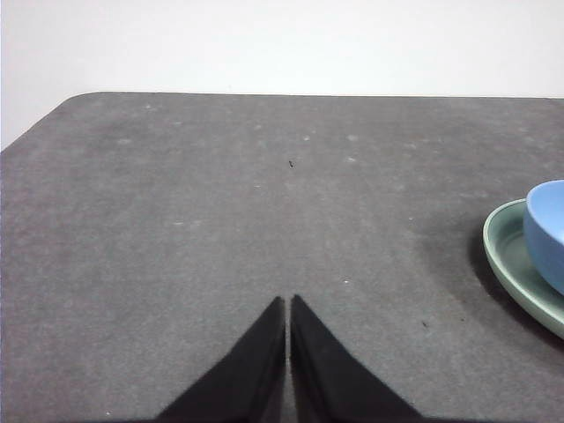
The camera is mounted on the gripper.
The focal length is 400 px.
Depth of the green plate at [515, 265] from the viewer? About 0.324 m from the camera.
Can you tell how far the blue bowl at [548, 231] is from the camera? Depth: 0.266 m.
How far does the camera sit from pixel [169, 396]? Estimated at 0.223 m.
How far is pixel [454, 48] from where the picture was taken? The camera is 0.683 m from pixel [454, 48].
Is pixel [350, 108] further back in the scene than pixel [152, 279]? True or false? True
